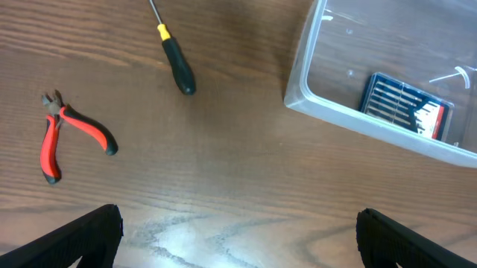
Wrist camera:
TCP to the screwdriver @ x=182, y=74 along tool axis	240 mm
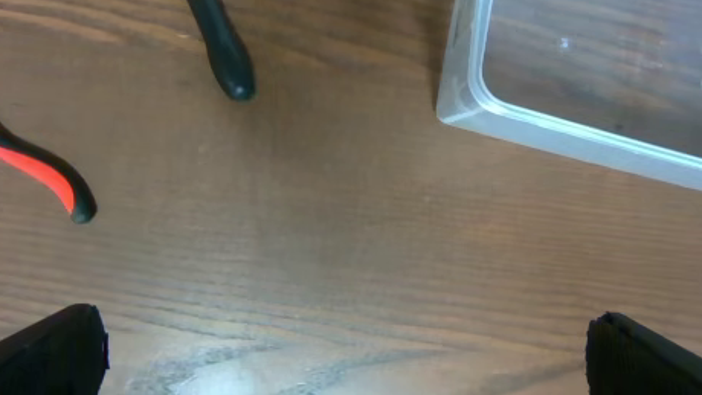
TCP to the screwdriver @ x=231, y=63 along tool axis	237 mm
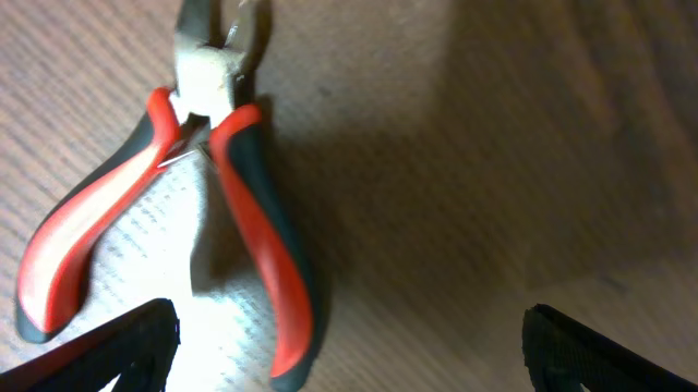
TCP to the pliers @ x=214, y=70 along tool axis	14 mm
